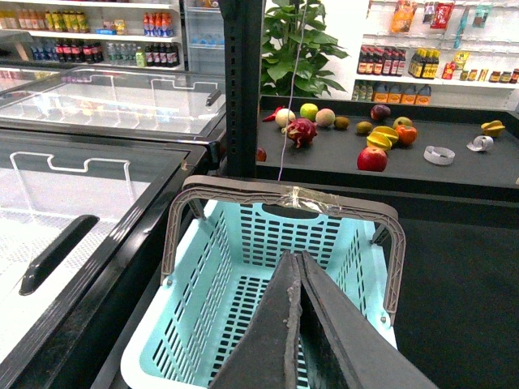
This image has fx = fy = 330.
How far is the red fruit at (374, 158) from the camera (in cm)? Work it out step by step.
Real size ≈ 9.3 cm
Edge pixels: (358, 157), (387, 160)
Size in pixels = √((387 - 358)² + (160 - 157)²) = 29 px
Distance from the camera = focal length · real size / size in pixels = 330 · 9.3 / 29 = 105.8 cm
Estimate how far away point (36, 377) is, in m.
0.348
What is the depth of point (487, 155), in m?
1.283
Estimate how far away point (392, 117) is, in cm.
155.6
